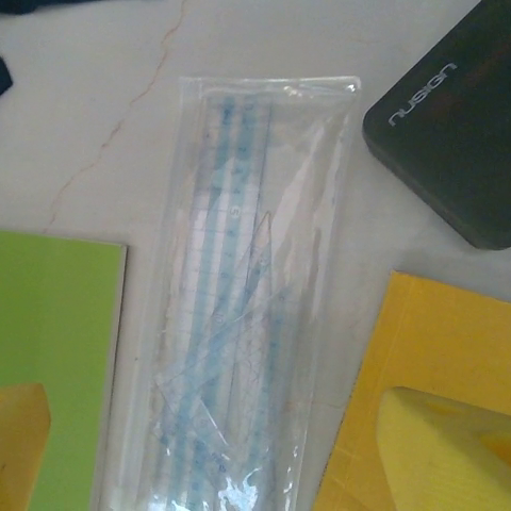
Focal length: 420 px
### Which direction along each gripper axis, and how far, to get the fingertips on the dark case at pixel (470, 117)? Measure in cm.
right by 8.7cm / up by 5.1cm / forward by 7.9cm

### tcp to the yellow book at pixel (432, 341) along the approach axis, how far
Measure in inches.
2.2in

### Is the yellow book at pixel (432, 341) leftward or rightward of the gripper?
right

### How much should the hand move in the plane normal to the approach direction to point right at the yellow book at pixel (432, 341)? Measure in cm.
right by 8.2cm / down by 2.5cm

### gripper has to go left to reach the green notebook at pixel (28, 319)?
yep

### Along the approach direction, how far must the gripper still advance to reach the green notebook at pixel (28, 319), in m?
0.126m

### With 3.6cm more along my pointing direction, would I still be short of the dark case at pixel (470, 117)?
yep

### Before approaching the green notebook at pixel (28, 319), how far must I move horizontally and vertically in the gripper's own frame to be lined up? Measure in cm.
left by 10.4cm / down by 6.7cm

